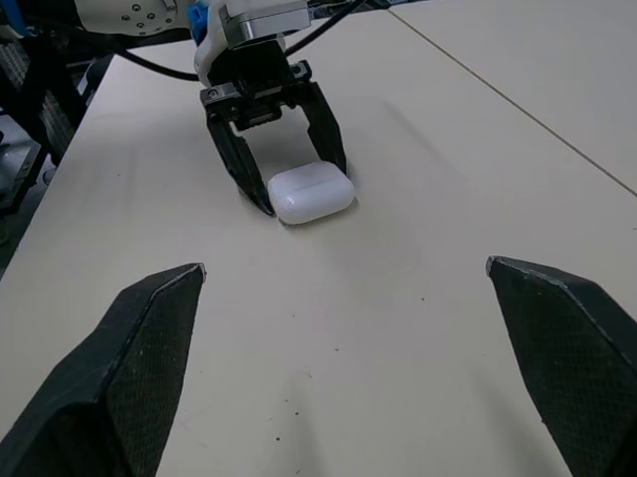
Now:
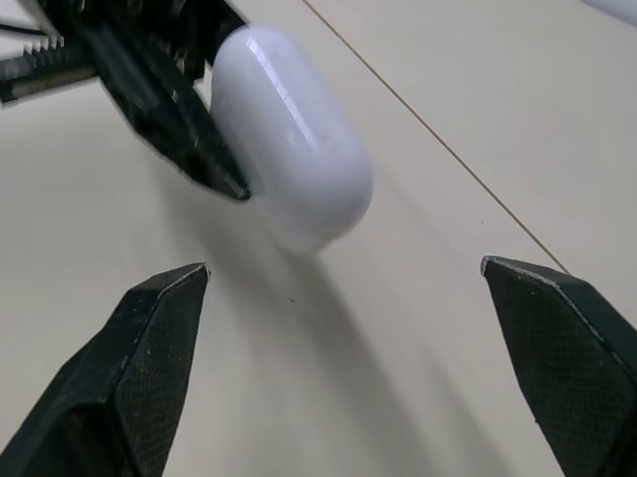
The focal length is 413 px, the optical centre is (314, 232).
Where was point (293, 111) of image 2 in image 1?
moved
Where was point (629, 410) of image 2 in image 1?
on the gripper
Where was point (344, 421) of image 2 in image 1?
[458, 425]
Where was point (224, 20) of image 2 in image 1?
moved
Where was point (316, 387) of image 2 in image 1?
[428, 387]
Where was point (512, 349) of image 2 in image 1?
on the gripper
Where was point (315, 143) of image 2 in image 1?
moved
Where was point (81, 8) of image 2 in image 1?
moved
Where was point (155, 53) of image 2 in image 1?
moved
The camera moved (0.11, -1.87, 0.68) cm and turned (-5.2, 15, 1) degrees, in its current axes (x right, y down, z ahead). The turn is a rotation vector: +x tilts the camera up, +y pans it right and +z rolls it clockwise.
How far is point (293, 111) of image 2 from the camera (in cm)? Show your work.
In image 1: it moved, so can't triangulate
Depth by eye ≈ 9.9 cm
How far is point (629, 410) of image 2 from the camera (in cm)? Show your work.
In image 1: it moves with the camera, so can't triangulate
Depth by eye ≈ 5.8 cm
